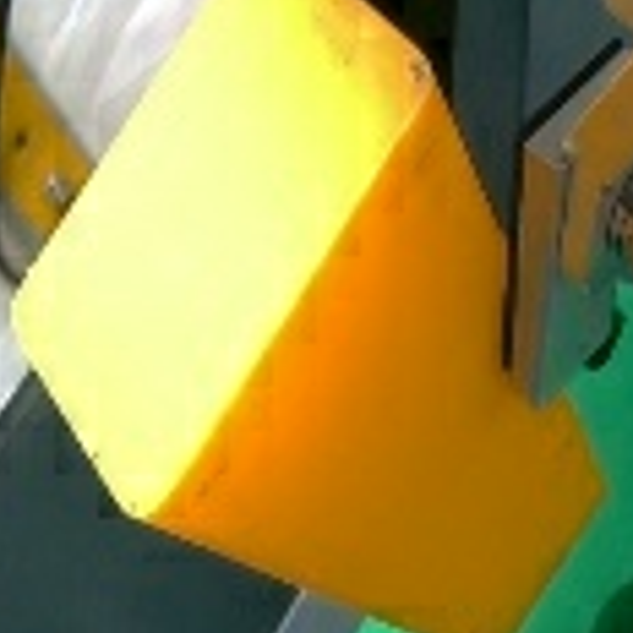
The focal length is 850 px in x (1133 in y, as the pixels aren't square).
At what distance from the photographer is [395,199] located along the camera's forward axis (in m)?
0.115

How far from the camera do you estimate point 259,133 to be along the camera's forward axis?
0.119 meters

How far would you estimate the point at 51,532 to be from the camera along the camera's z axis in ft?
1.168

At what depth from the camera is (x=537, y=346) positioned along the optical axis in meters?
0.140

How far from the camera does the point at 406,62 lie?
0.113 m

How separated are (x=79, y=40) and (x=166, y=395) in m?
0.367

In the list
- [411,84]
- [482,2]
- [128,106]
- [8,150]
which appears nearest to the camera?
[411,84]

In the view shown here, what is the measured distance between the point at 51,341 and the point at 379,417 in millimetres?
49

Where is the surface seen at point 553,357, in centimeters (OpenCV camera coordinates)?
(4.1, 0.5, 14.3)

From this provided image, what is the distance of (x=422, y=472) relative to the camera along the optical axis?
15.5cm

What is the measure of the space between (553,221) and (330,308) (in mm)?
35

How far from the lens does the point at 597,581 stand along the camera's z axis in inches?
11.98

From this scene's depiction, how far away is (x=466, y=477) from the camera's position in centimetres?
16.9

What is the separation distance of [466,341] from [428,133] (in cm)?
3.8

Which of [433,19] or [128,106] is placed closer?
[433,19]

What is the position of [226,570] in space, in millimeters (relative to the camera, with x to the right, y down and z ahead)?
(-41, 89, 398)

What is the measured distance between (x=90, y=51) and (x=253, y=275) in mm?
371

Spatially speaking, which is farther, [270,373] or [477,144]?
[477,144]

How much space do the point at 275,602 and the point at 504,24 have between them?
9.96 inches

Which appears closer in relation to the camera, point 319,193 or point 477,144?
point 319,193

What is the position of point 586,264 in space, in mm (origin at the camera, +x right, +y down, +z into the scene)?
(40, -6, 124)

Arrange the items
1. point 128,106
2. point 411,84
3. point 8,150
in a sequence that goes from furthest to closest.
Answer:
point 128,106 > point 8,150 > point 411,84

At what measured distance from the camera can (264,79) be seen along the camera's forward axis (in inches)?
4.76
